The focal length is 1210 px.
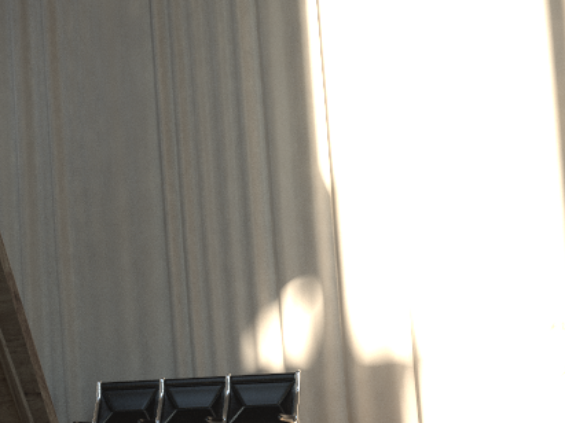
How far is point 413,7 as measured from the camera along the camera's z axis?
1001 centimetres

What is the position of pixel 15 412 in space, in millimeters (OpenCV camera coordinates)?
(-727, 550, 3226)

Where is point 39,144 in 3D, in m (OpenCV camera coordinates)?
(-2.30, -0.63, 11.31)

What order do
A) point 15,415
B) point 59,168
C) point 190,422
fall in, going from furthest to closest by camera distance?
point 59,168 > point 190,422 > point 15,415

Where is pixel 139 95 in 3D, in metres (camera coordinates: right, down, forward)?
(-1.29, -1.04, 10.85)

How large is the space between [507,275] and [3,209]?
475cm

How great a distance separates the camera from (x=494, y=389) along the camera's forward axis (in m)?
9.59

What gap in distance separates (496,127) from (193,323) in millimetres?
3043

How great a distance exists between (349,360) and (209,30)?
3127 mm

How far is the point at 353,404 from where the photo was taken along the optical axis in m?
9.89

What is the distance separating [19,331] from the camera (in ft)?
10.1

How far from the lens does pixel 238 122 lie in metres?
10.5

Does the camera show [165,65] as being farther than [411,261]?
Yes

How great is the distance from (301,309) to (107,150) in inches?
92.7

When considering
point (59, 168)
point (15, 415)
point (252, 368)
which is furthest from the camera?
point (59, 168)

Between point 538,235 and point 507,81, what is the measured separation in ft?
3.99

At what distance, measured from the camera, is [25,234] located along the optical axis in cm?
1116

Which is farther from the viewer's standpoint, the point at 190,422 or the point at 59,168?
the point at 59,168

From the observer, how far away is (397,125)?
9.90 m

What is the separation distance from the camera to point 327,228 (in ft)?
33.4

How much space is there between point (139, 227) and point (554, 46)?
12.5ft

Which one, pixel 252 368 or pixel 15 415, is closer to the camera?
pixel 15 415

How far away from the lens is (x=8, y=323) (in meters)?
3.12
